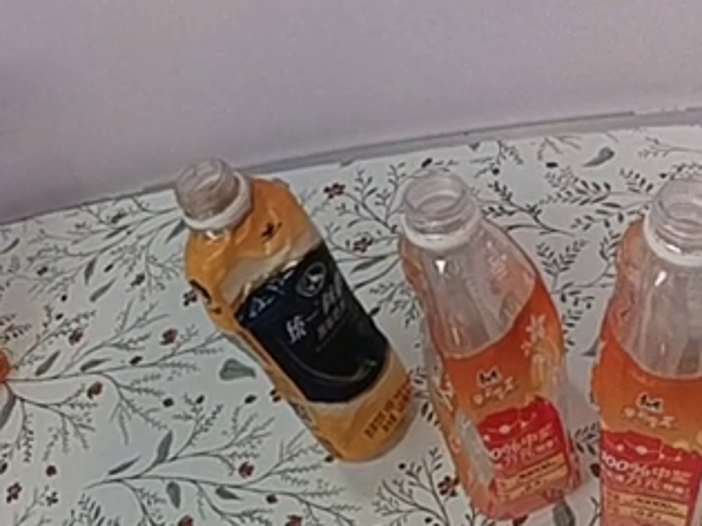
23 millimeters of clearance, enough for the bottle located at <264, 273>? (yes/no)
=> no
